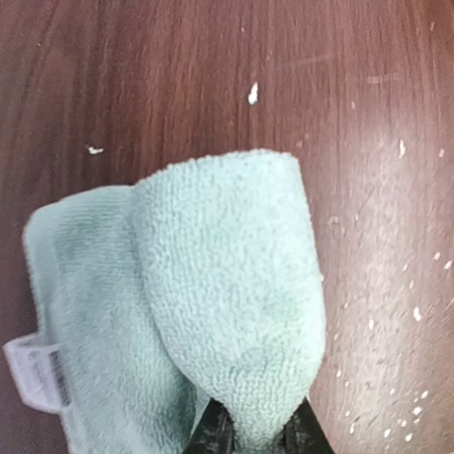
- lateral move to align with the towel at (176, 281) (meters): left: 0.024
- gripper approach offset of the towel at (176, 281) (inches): 0.5
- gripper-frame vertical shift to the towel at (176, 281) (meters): up: 0.038
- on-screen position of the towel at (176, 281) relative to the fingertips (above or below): above
